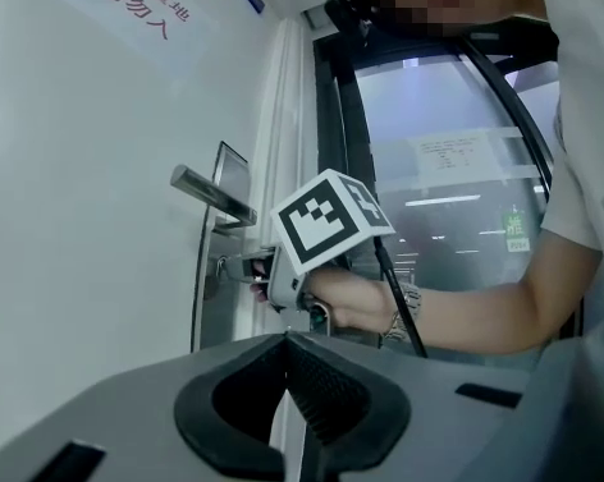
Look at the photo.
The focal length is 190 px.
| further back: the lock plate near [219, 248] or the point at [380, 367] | lock plate near [219, 248] |
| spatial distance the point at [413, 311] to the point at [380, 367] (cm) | 12 |
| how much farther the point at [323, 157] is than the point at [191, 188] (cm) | 52 |
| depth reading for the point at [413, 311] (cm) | 17 |
